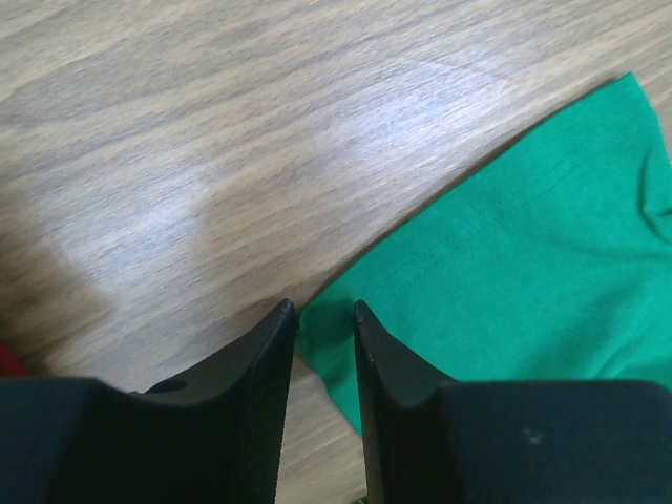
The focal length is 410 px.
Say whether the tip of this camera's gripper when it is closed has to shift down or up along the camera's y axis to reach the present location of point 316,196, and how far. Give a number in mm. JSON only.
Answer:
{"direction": "up", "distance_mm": 40}

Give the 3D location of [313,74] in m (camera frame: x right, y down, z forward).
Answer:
(-0.009, -0.062, 0.138)

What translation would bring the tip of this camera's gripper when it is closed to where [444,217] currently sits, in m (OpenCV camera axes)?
(0.047, -0.034, 0.008)

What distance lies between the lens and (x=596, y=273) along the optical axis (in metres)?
0.176

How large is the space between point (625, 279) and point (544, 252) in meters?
0.044

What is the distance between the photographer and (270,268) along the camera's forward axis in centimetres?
14.9

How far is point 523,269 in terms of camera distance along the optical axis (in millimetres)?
168

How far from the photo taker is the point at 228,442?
63 millimetres

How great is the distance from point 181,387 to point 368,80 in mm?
116

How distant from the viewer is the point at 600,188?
0.550ft

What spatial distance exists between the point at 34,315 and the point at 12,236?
27mm

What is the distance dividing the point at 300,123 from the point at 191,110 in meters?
0.036

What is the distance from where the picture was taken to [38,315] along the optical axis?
13.6 centimetres

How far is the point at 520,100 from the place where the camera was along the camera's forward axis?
0.510 feet

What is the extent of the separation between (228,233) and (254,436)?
3.13 inches

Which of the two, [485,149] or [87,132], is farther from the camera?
[485,149]

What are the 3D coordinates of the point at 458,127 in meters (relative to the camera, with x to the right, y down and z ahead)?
(0.045, -0.048, 0.153)

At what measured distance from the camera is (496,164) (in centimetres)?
15.6

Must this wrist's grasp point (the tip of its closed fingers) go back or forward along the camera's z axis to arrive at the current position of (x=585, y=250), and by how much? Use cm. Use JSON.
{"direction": "forward", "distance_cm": 2.3}

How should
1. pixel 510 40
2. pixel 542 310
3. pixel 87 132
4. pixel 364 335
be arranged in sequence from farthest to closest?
pixel 542 310, pixel 510 40, pixel 87 132, pixel 364 335

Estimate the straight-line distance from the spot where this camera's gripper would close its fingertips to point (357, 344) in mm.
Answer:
35

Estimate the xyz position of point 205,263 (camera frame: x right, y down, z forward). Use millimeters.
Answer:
(-47, 2, 144)

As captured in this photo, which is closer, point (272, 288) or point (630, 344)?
point (272, 288)

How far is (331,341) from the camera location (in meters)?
0.158

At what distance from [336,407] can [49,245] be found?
11.8cm

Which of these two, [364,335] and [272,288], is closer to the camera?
[364,335]

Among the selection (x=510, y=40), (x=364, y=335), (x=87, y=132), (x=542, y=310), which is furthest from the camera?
(x=542, y=310)
